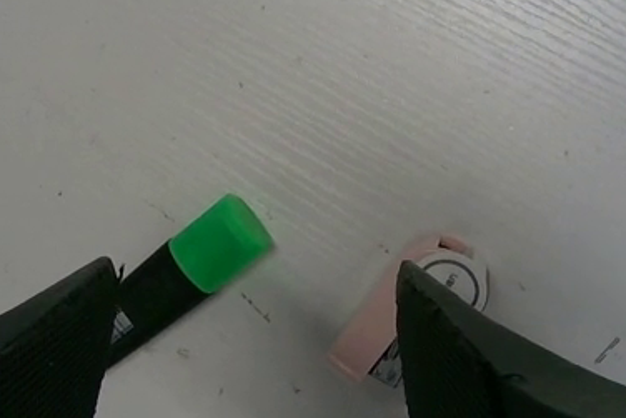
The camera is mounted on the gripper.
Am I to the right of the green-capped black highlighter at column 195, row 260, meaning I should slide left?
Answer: yep
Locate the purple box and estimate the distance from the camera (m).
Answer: no purple box visible
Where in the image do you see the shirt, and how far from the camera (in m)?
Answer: can't see any shirt
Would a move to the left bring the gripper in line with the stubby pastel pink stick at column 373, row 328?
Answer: nope
